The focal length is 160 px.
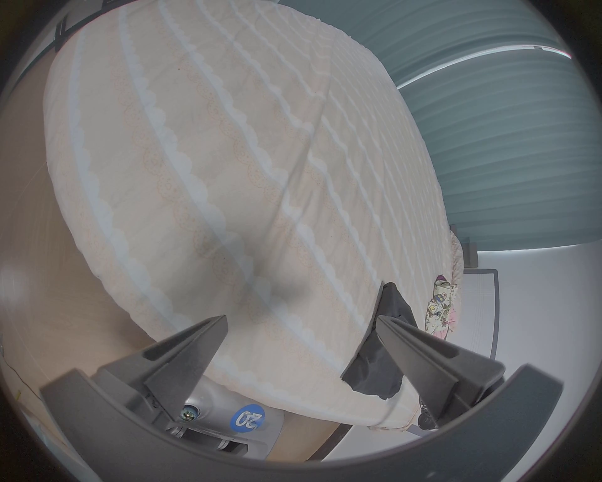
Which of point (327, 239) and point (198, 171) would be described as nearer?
point (198, 171)

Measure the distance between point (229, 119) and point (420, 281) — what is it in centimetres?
61.0

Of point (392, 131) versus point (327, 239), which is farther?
point (392, 131)

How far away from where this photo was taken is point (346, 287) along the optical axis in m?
0.221

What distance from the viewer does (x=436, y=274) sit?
0.618 meters

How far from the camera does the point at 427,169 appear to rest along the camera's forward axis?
27.77 inches

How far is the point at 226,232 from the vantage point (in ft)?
0.435

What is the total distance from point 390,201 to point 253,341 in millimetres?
359

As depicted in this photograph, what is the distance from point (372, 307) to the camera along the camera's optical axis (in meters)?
0.261

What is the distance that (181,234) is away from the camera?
0.364 ft

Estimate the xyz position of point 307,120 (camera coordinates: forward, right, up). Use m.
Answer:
(0.195, 0.009, 0.167)

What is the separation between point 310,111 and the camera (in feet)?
0.660

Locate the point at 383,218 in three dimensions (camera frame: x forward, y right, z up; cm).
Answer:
(30.1, 16.6, 4.5)

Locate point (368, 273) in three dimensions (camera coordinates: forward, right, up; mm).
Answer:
(256, 113, -54)

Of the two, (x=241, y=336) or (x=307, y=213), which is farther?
(x=307, y=213)

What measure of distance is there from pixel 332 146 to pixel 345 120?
9.5 cm

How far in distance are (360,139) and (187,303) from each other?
0.366m

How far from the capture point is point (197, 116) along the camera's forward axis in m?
0.116

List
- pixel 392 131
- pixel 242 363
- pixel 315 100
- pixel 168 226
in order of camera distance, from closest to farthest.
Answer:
pixel 168 226
pixel 242 363
pixel 315 100
pixel 392 131

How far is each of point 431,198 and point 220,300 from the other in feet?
3.035

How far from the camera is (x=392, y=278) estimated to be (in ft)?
1.026

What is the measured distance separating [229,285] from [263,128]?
169 millimetres

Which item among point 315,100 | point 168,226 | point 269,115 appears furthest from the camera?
point 315,100
